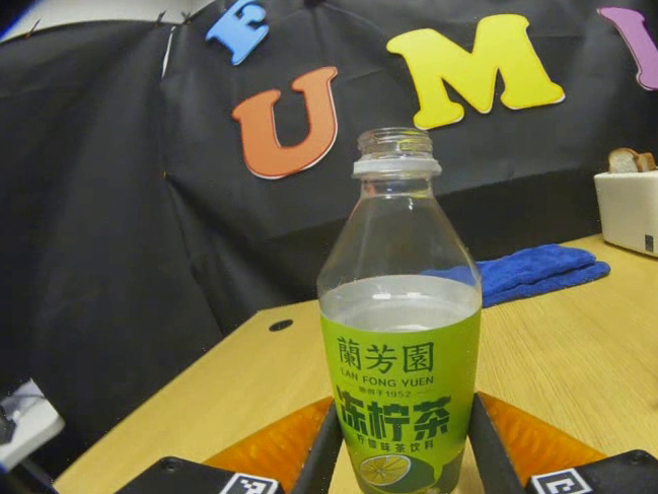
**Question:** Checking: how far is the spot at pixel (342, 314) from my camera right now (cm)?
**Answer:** 10.5 centimetres

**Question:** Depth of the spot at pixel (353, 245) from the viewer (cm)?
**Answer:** 11.1 centimetres

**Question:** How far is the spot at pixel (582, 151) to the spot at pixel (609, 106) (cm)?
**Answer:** 17.2 centimetres

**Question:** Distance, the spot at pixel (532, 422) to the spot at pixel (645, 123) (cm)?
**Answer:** 85.3 centimetres

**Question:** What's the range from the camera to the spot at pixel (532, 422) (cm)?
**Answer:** 8.6 centimetres

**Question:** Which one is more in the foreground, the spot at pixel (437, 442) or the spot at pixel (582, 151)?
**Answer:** The spot at pixel (437, 442)

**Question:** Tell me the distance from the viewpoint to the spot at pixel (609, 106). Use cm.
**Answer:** 48.6 centimetres

